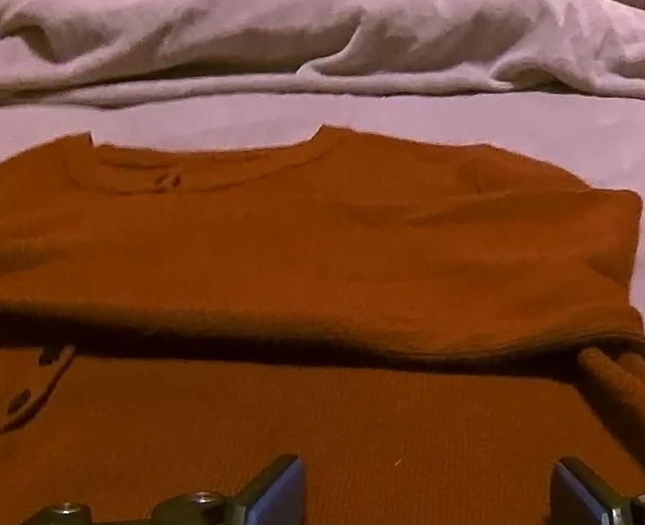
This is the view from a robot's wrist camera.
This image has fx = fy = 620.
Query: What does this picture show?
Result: A rust-orange knitted garment lies partly folded on pale, pinkish fabric, with two gripper fingers reaching in from the bottom edge.
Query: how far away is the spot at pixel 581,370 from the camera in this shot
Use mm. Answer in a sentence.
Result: The camera is separated from the spot at pixel 581,370 by 200 millimeters.
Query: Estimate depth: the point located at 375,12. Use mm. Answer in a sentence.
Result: From where the picture was taken, the point located at 375,12 is about 550 millimeters away.
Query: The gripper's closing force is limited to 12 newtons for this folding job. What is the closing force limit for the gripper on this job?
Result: 12 newtons
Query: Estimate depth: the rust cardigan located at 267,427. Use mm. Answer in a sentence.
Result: The camera is separated from the rust cardigan located at 267,427 by 187 millimeters.
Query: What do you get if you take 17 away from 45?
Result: 28
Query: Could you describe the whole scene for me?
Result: A rust-coloured long-sleeved top is spread out on a pale pinkish-lilac surface that looks like bedding, with a fold running across its middle. Rumpled fabric of a similar pale colour lies behind it. The dark, blue-padded tips of a gripper show at the bottom of the view.
